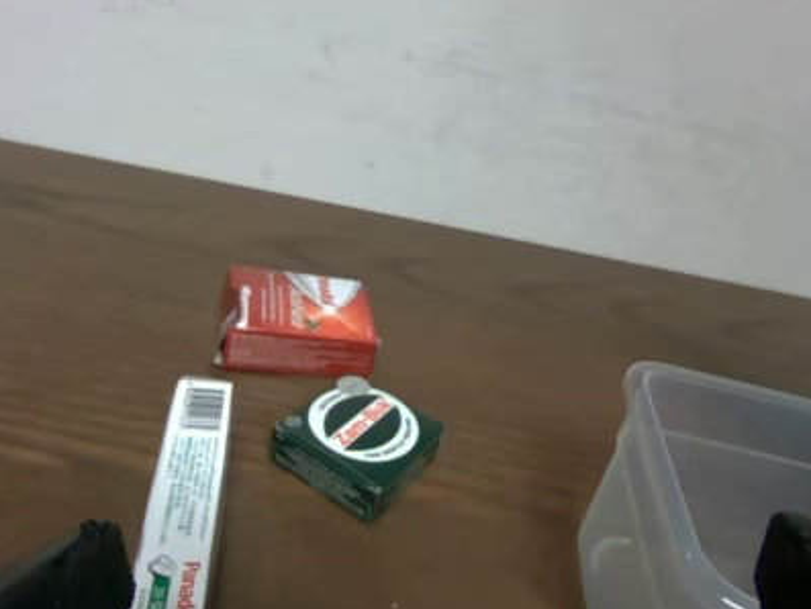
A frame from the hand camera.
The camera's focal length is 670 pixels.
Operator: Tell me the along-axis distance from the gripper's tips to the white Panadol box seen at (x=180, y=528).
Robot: About 10.0 cm, forward only.
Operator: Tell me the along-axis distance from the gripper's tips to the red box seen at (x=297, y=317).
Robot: About 27.5 cm, forward only.
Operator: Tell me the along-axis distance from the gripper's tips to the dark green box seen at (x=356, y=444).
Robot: About 18.9 cm, forward only.
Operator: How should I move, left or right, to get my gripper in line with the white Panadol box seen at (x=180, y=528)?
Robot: Pretty sure it's left.
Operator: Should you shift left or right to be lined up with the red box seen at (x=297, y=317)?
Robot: Should be left.
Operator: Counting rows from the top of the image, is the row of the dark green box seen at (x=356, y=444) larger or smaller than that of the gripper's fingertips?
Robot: The row number is smaller for the dark green box seen at (x=356, y=444).
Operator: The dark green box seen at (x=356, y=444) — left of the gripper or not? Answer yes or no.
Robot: Yes.
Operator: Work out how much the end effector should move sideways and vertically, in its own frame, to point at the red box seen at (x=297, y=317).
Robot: In gripper coordinates, pointing the fingers straight at the red box seen at (x=297, y=317) calls for a shift of 7.6 cm left and 9.7 cm down.
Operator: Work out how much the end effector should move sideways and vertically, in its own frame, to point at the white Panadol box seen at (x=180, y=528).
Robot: Move the gripper 8.4 cm left and 9.2 cm down.
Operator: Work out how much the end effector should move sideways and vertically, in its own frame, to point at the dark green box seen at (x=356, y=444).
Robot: The alignment correction needed for the dark green box seen at (x=356, y=444) in the gripper's own frame is 3.4 cm left and 12.3 cm down.
